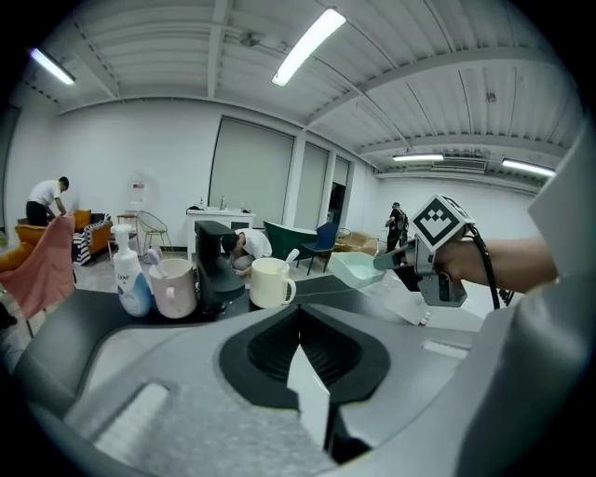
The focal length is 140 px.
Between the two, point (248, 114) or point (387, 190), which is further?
point (387, 190)

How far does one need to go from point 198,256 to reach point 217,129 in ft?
9.474

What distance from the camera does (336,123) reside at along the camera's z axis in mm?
2432

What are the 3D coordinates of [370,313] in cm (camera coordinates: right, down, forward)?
(17.8, 18.9, 30.4)

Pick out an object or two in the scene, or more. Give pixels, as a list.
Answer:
- tray (356,271)

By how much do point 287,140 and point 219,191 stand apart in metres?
1.824

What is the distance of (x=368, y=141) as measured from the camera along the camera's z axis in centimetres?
287.1

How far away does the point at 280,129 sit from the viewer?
8.159 ft

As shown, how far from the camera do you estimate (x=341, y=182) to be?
150.82 inches

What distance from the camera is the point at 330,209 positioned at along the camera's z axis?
13.098 ft

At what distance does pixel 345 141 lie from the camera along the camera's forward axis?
3068 millimetres

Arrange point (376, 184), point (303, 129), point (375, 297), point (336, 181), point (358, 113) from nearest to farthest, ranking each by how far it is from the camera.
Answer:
point (375, 297) < point (358, 113) < point (303, 129) < point (336, 181) < point (376, 184)

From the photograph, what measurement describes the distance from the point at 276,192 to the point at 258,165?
0.667 metres

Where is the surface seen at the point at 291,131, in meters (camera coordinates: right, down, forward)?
(-0.166, -2.275, 2.600)

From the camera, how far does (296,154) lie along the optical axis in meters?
2.799

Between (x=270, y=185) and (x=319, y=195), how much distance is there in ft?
4.390

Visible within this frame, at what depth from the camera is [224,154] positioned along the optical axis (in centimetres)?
220.2

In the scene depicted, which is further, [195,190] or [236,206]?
[236,206]
